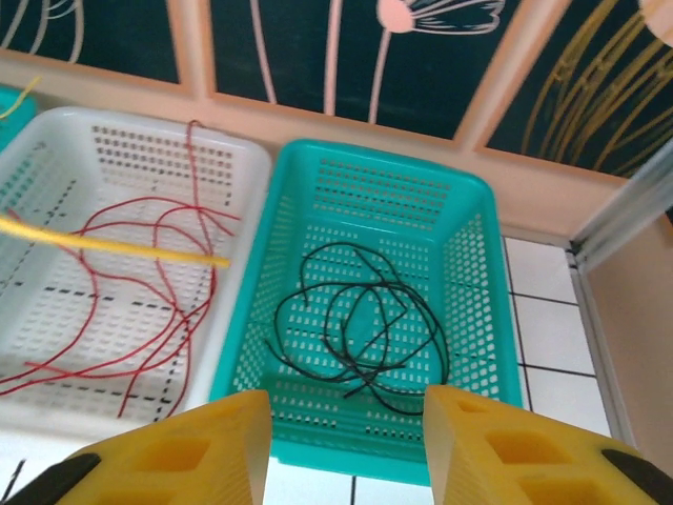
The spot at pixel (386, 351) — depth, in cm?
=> It's roughly 46.9 cm from the lens.
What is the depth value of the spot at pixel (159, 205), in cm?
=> Somewhere near 53.6 cm.
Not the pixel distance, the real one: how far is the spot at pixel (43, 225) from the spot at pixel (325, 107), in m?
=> Approximately 0.351 m.
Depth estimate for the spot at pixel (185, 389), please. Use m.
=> Looks like 0.416 m.
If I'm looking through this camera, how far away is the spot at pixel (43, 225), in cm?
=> The spot at pixel (43, 225) sits about 45.4 cm away.
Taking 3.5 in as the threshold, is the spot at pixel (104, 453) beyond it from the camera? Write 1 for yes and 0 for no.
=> 0
